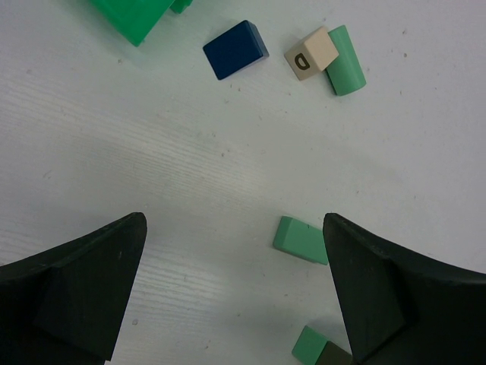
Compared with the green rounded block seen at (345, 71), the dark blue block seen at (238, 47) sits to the left in the photo.
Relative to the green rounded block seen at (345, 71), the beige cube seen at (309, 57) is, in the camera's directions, 38 mm left, 5 mm up and 20 mm back.
